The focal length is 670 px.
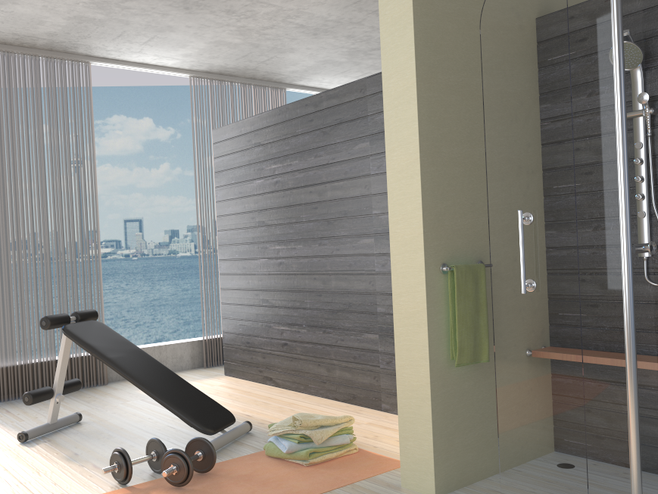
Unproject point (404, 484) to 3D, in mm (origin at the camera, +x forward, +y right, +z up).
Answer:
(2924, 331, -1038)

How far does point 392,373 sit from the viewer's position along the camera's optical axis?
4.22 m

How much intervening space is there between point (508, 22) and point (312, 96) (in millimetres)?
2410

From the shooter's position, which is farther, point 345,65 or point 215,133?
point 345,65

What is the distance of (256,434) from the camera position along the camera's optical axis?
3.89 metres

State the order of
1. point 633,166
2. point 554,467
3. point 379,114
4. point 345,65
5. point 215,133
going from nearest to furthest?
point 633,166
point 554,467
point 379,114
point 215,133
point 345,65

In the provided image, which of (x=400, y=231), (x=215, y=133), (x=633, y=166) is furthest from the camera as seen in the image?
(x=215, y=133)

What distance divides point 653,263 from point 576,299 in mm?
269

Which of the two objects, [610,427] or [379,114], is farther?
[379,114]

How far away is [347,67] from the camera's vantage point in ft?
20.9

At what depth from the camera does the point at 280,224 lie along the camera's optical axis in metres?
5.11

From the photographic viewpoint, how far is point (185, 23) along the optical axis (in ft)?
16.3

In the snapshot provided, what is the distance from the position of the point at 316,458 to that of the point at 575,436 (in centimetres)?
137

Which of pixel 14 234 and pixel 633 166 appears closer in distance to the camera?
pixel 633 166

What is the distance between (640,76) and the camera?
223 cm

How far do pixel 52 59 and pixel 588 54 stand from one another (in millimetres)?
4555

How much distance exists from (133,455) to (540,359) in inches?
89.2

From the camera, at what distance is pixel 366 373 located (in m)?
4.41

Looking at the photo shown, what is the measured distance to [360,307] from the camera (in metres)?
4.43

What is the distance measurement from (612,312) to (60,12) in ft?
13.4

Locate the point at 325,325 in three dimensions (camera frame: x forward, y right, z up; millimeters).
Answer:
(4722, -27, -553)

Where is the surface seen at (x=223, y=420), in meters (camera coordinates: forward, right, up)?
(3.76, -0.59, -0.98)

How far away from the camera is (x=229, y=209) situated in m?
5.66
